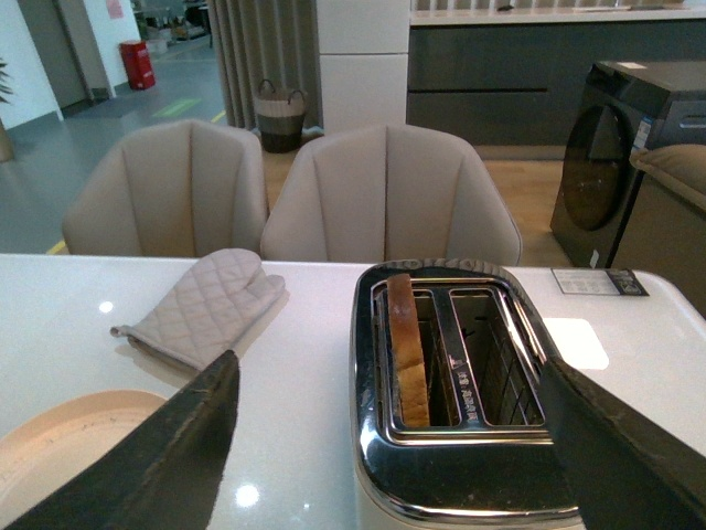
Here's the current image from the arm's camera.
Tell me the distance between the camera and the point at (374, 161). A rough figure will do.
90cm.
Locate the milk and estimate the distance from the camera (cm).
No milk in this image.
